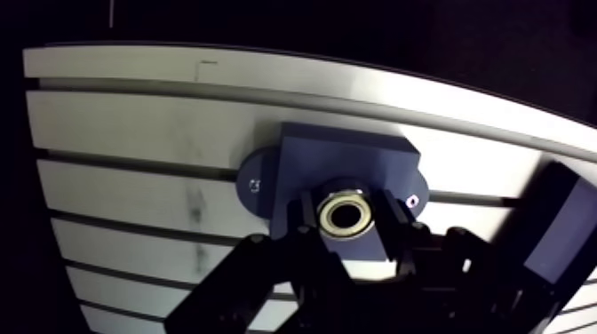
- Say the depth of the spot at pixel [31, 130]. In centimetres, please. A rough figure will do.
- Roughly 19 centimetres.
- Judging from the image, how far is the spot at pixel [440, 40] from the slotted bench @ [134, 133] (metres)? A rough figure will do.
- The distance is about 0.19 metres.
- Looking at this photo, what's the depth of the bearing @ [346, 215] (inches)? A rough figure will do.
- 7 inches.
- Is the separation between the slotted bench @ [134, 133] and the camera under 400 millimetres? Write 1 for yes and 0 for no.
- 1
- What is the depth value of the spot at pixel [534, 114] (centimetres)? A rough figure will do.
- I'd estimate 19 centimetres.
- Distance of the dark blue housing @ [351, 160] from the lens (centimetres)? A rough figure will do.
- About 17 centimetres from the camera.
